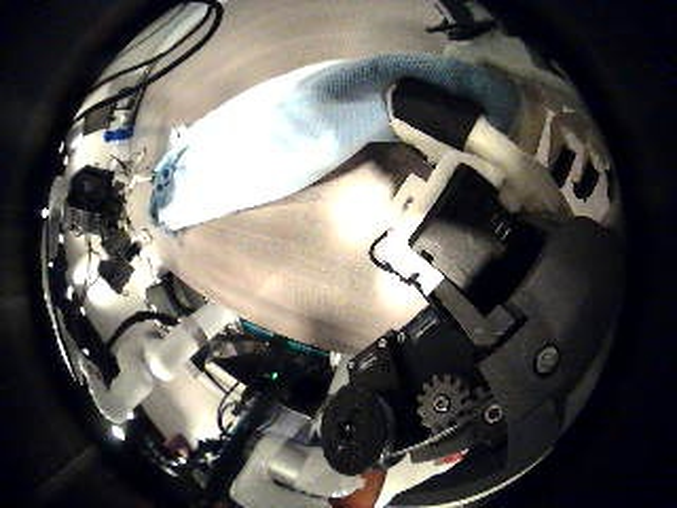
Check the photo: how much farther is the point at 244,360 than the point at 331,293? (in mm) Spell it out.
Two hundred sixty-two millimetres
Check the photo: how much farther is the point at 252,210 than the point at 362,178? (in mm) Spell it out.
Fifty-one millimetres
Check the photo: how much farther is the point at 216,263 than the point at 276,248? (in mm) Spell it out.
Fifty-eight millimetres
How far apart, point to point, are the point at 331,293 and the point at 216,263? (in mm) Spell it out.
Two hundred twenty-six millimetres
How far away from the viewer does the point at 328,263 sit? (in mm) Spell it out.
One hundred eighty-five millimetres
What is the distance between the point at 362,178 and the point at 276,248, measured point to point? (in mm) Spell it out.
One hundred thirty-five millimetres
